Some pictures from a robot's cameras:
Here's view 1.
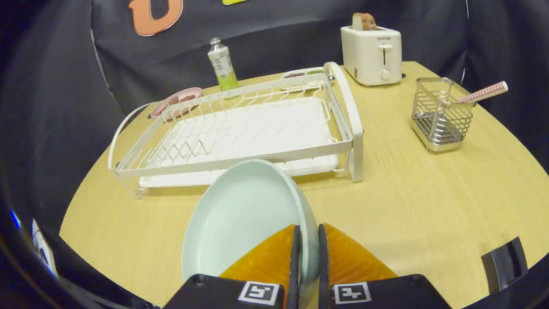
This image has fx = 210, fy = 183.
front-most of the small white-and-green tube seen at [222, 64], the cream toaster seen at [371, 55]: the cream toaster
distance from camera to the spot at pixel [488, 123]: 269 millimetres
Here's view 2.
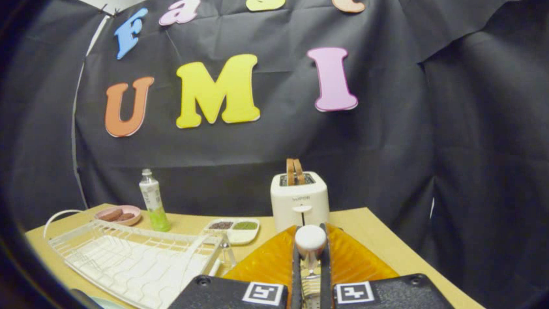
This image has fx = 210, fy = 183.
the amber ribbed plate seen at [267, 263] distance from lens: 98 millimetres
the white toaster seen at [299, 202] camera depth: 391 millimetres
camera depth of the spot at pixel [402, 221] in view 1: 204 millimetres
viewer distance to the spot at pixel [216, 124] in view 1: 474 millimetres
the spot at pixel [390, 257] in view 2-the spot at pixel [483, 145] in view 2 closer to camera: the spot at pixel [390, 257] in view 2
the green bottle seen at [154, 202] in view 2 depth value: 535 millimetres
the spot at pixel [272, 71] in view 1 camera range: 783 millimetres
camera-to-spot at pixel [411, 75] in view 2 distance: 676 millimetres
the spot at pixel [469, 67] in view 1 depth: 554 millimetres
